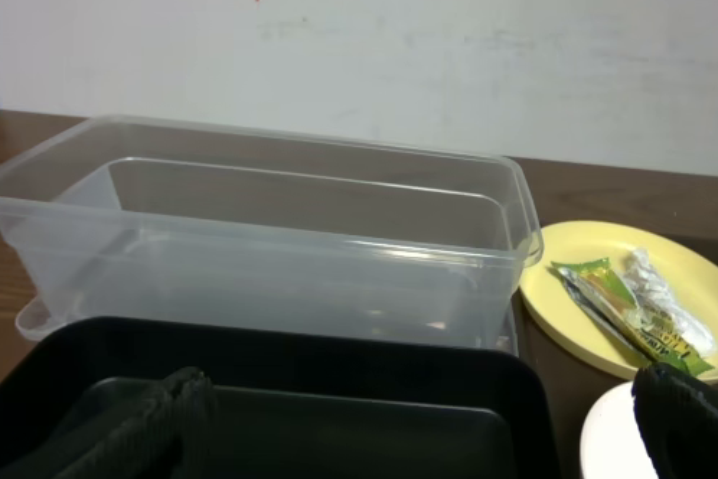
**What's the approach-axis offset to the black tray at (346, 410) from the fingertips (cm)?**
12.6 centimeters.

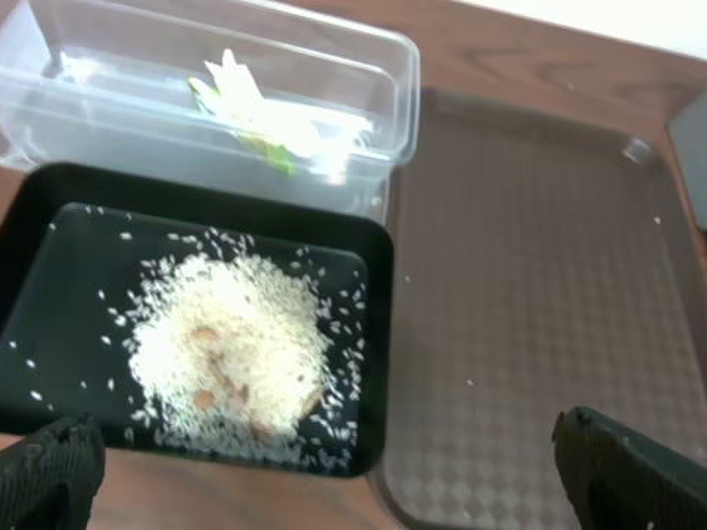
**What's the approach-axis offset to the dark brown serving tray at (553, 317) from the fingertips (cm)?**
27.0 centimeters.

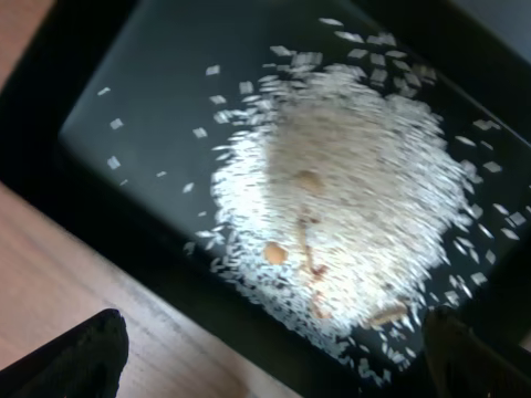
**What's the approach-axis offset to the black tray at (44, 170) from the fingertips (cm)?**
11.5 centimeters.

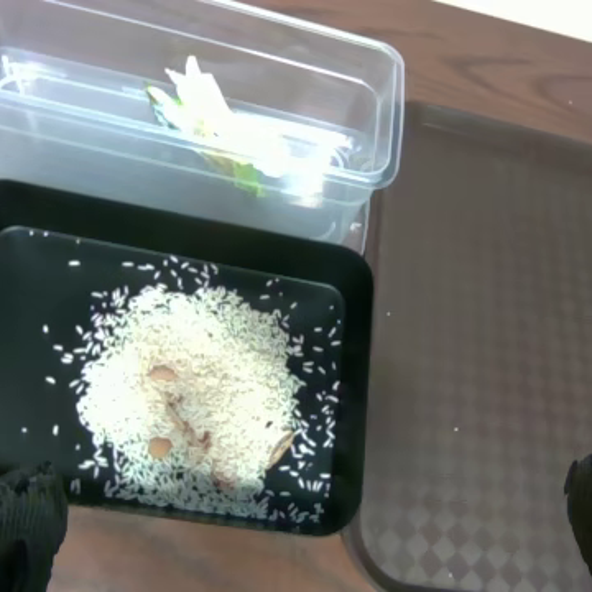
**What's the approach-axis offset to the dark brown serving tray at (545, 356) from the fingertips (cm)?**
27.4 centimeters.

